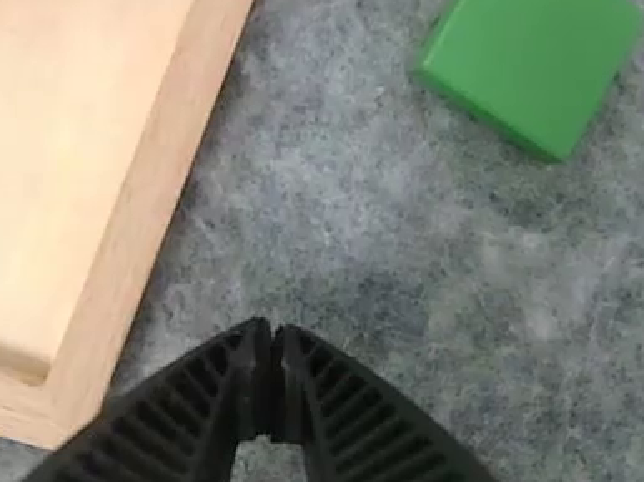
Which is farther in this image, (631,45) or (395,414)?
(631,45)

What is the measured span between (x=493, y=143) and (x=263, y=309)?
0.06 metres

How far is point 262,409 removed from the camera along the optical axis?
0.392ft

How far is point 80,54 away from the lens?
137 mm

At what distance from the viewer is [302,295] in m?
0.15

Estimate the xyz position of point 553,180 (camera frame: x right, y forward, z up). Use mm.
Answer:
(49, 158, 13)

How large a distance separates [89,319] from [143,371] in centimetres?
1.6

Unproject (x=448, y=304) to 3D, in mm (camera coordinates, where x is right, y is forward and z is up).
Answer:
(26, 152, -13)

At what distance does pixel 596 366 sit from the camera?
159mm

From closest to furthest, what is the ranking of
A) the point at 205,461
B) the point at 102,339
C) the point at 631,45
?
the point at 205,461 → the point at 102,339 → the point at 631,45

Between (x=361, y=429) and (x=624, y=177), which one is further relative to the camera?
(x=624, y=177)

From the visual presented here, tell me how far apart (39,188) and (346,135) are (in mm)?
59

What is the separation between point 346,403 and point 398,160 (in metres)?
0.06

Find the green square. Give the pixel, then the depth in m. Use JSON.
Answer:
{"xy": [535, 39], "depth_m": 0.148}

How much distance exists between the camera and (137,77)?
0.14 metres

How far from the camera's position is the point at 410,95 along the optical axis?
15.2 centimetres

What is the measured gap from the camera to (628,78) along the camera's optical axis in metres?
0.16

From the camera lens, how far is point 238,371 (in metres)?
0.11
